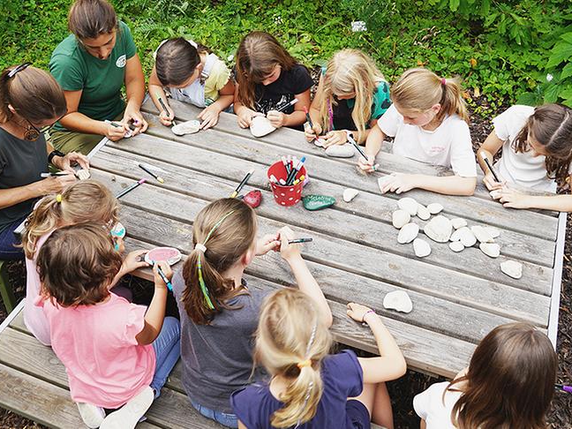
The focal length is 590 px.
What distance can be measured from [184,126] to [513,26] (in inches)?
121

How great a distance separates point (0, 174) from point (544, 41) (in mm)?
4112

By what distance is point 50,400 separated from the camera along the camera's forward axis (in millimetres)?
2344

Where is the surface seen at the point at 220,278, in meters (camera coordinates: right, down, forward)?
(-0.23, 0.22, 2.05)

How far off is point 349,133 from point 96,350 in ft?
5.53

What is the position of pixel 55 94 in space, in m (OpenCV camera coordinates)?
(-1.04, -0.54, 2.62)

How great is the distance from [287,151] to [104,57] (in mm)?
1197

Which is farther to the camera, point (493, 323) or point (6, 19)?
point (6, 19)

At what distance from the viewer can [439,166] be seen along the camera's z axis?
9.71 ft

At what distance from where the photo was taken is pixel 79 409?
2295 millimetres

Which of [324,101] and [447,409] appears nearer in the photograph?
[447,409]

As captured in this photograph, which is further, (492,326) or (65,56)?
(65,56)

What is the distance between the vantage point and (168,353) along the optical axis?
253cm

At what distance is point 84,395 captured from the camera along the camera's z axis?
2.28 m

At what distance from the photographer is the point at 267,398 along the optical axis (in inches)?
75.8

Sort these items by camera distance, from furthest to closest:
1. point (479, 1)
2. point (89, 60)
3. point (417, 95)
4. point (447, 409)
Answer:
point (479, 1) → point (89, 60) → point (417, 95) → point (447, 409)

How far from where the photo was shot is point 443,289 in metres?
2.37

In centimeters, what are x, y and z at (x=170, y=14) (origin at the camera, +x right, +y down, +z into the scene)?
(-109, -188, 552)

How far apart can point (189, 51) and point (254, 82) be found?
1.37ft

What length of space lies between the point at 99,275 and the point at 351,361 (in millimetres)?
967

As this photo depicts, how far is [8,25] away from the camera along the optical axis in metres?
5.32

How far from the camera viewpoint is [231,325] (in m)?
2.12

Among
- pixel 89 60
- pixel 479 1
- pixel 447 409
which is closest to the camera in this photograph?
pixel 447 409
